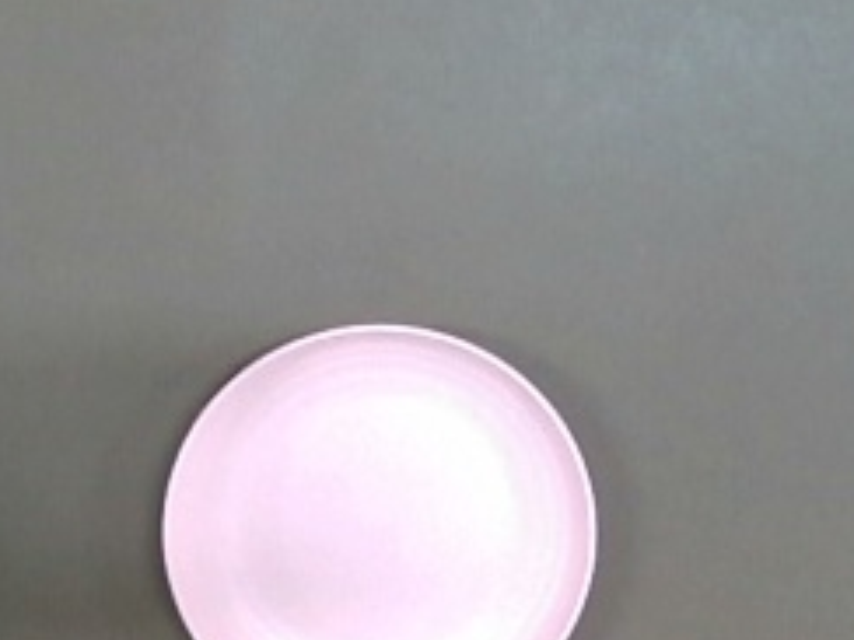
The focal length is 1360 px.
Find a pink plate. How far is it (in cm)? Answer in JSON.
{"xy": [383, 508], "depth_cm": 62.8}
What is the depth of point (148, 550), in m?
0.636
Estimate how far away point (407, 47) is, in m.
0.593
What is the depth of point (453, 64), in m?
0.595
